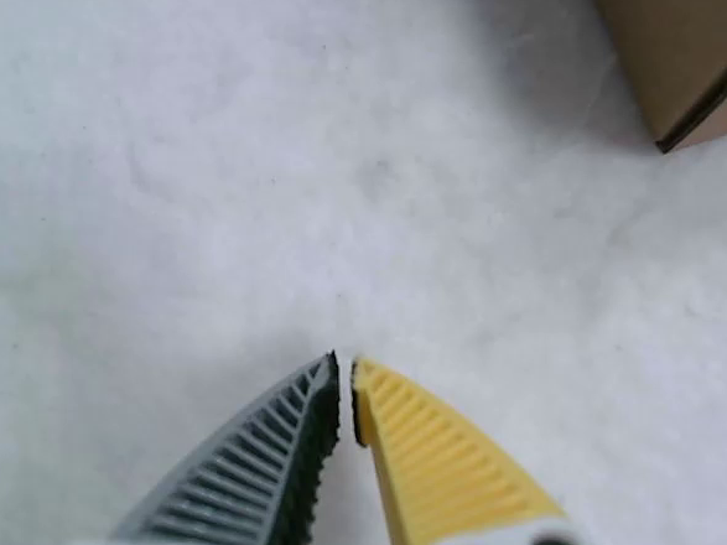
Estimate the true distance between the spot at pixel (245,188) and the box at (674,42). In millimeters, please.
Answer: My estimate is 133 millimeters.
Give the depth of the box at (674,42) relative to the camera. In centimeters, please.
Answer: I'd estimate 14.7 centimeters.
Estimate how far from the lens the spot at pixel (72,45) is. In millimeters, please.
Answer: 209 millimeters.
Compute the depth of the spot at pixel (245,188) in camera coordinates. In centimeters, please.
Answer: Looks like 18.7 centimeters.
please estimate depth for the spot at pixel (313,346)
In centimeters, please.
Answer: I'd say 17.4 centimeters.
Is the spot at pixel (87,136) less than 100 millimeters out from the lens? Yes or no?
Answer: no
